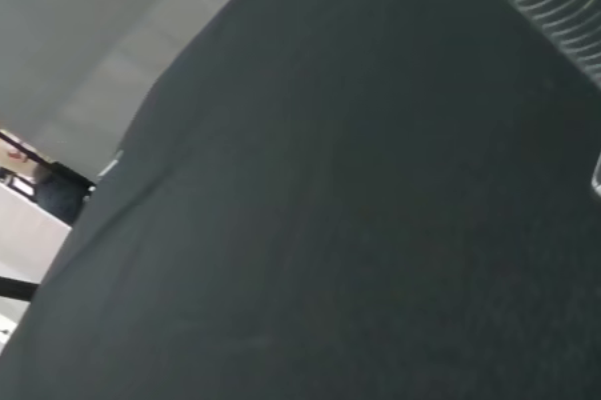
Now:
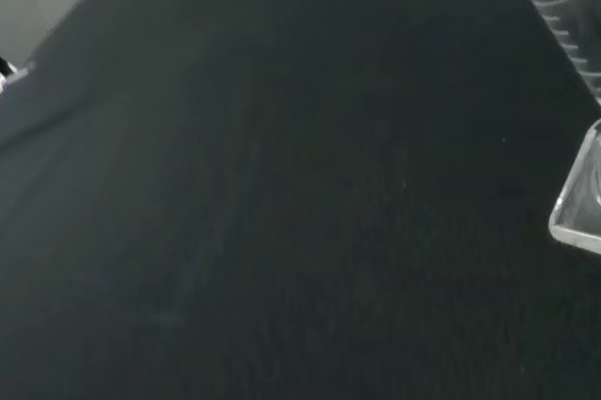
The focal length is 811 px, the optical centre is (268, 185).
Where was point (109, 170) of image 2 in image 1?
[197, 224]
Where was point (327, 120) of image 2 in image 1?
[384, 120]
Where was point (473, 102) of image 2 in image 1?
[520, 59]
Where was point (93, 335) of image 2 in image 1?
[201, 377]
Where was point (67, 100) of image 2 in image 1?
[153, 175]
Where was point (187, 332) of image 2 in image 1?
[284, 351]
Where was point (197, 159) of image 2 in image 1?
[272, 191]
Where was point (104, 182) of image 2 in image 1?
[193, 236]
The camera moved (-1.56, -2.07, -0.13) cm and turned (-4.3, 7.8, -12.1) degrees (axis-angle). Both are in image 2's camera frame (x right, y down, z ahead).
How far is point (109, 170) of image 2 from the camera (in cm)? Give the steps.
In image 1: (197, 224)
Lens distortion: small
Without the rotation = (197, 224) rotated by (4.3, -7.8, 12.1) degrees = (84, 136)
Parallax in y = 136 − 170 = -34 px
Pixels from centre = 136 − 185 = -49 px
Depth = (focal length × move down − pixels from centre × move ahead) / parallax = (811 × (-2.07) − (-49) × (-0.13)) / (-34) = (-1678.77 − 6.37) / (-34) = -1685.14 / (-34) = 49.6 cm
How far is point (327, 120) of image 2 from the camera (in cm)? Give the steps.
In image 1: (384, 120)
Lens distortion: small
Without the rotation = (384, 120) rotated by (4.3, -7.8, 12.1) degrees = (291, 74)
Parallax in y = 74 − 120 = -46 px
Pixels from centre = 74 − 185 = -111 px
Depth = (focal length × move down − pixels from centre × move ahead) / parallax = (811 × (-2.07) − (-111) × (-0.13)) / (-46) = (-1678.77 − 14.43) / (-46) = -1693.2 / (-46) = 36.8 cm
